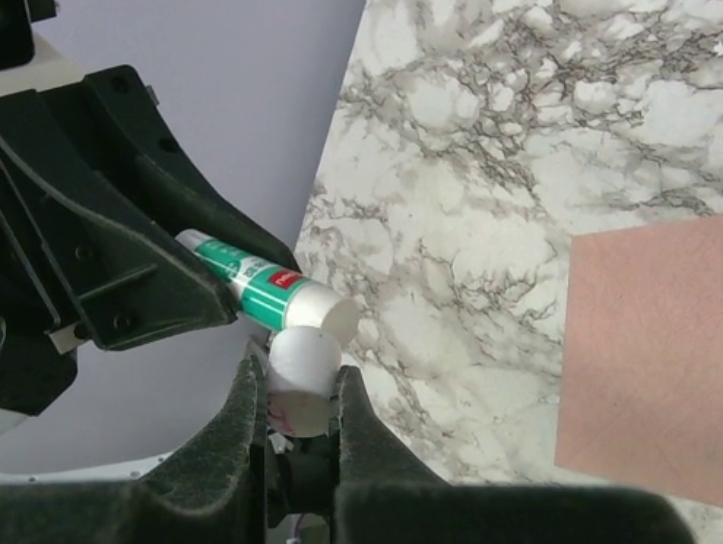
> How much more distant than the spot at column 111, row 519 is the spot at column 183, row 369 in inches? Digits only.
30.5
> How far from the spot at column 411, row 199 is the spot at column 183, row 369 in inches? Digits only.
17.2
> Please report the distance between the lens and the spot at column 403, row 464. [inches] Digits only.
3.2
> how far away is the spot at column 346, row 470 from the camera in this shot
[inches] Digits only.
3.1
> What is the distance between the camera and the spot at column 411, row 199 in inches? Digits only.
23.2
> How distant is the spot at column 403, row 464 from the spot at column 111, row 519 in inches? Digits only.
2.0
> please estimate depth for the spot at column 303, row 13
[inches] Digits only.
29.1
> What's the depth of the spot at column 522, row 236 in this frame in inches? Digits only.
18.2
